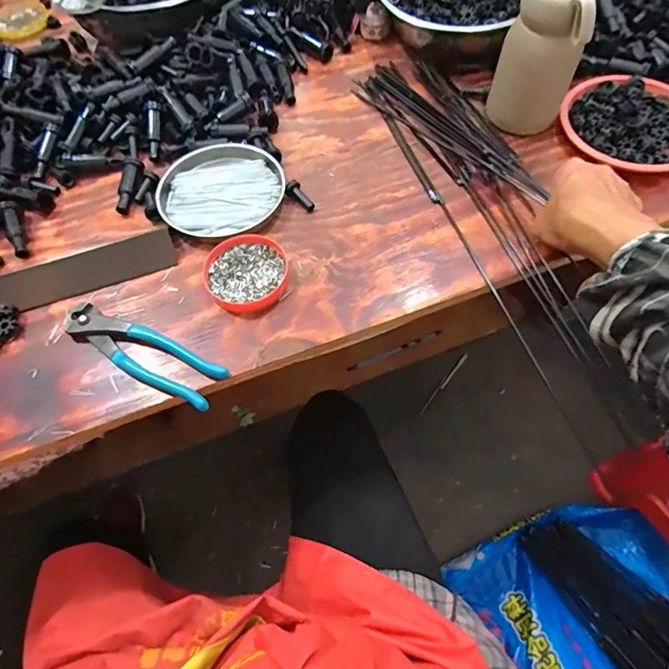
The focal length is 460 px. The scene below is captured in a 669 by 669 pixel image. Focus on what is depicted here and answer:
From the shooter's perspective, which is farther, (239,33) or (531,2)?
(239,33)

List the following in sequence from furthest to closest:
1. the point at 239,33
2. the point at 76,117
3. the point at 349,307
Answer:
the point at 239,33 → the point at 76,117 → the point at 349,307

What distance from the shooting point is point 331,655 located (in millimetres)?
349

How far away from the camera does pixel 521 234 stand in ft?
1.52

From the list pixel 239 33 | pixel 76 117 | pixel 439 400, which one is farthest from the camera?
pixel 439 400

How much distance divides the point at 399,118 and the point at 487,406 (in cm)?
86.9

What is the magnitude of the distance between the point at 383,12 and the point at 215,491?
1.04 metres

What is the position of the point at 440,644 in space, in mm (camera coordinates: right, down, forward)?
(94, 273, 402)

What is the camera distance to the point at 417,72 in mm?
591

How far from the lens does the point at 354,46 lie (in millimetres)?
637

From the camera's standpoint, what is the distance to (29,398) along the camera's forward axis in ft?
1.32

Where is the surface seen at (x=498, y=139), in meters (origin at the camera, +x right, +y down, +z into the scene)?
(0.192, -0.228, 0.534)

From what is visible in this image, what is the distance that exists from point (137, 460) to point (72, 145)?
86.0cm

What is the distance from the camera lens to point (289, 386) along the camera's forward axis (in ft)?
4.03

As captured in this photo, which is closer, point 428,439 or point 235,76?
point 235,76

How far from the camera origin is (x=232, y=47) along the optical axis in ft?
1.98

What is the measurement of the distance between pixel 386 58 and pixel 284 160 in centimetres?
23.3

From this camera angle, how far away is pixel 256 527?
1.05m

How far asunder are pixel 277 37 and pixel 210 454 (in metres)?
0.95

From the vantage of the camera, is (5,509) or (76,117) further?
(5,509)

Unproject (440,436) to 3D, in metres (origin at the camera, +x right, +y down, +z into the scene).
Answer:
(0.262, 0.251, 1.124)

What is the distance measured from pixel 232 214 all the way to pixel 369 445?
1.072ft

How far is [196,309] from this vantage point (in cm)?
43.9
